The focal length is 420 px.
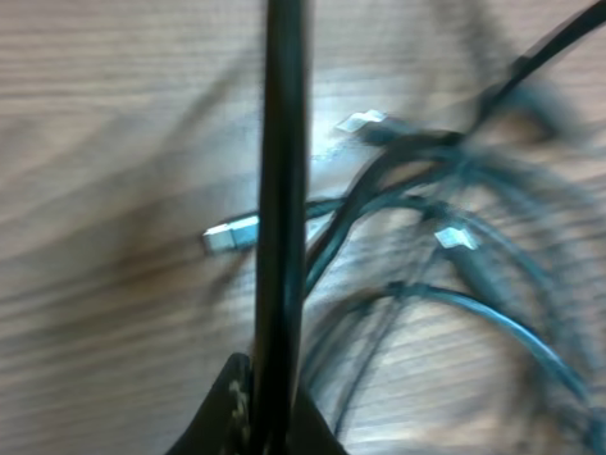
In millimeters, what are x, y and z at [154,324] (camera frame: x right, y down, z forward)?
(-51, 33, 138)

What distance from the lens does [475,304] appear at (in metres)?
0.161

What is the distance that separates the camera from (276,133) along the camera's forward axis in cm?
14.6

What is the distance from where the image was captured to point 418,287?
0.515 feet

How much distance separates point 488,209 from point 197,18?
12.8 centimetres

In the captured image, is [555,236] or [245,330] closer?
[245,330]

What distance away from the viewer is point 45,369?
0.131m

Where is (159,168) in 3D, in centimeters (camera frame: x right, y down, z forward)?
(-5.0, -2.0, 14.0)

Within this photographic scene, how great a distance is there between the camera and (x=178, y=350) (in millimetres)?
140

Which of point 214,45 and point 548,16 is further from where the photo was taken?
point 548,16

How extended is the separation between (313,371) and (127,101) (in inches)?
4.51

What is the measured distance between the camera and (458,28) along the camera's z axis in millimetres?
164

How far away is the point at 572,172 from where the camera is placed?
172mm

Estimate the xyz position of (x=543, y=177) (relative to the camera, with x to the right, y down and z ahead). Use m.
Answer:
(0.093, -0.019, 0.169)

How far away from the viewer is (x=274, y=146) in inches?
5.74

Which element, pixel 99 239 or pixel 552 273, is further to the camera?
pixel 552 273

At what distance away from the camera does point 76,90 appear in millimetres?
135

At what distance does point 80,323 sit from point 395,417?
0.116 meters

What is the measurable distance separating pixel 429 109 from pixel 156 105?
0.100 metres

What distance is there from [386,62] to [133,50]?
91mm

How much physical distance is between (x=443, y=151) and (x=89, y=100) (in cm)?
12.9
